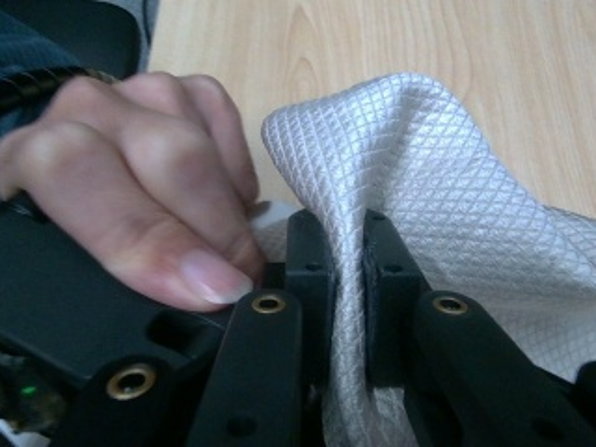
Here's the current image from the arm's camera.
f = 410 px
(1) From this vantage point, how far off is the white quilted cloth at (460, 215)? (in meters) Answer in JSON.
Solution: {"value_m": 0.115}
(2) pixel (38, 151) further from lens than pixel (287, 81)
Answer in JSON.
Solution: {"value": false}
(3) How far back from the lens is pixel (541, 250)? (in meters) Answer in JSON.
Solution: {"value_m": 0.104}
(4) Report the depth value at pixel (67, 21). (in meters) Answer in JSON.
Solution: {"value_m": 0.331}
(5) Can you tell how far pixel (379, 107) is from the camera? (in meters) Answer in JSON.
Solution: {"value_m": 0.106}
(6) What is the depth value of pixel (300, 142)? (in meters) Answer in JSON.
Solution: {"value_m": 0.106}
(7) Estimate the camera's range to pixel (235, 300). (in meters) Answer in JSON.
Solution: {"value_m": 0.088}
